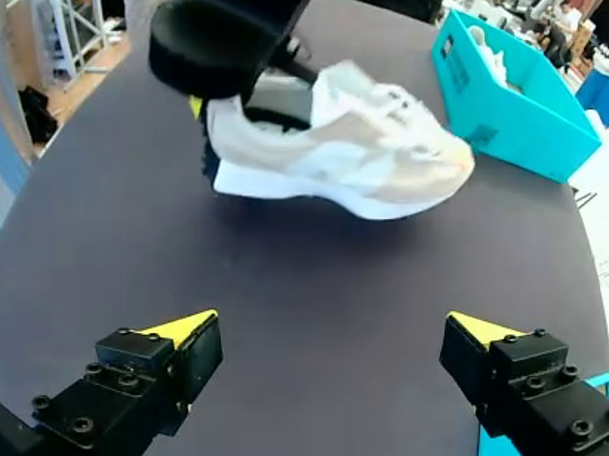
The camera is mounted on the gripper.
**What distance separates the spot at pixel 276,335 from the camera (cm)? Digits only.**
29.6

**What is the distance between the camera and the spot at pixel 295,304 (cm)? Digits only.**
31.4

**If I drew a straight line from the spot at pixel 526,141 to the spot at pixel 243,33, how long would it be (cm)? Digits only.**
51.5

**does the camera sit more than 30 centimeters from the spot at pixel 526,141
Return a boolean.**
true

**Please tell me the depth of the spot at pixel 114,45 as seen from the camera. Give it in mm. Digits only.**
1673

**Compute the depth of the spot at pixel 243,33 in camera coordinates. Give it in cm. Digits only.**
13.8

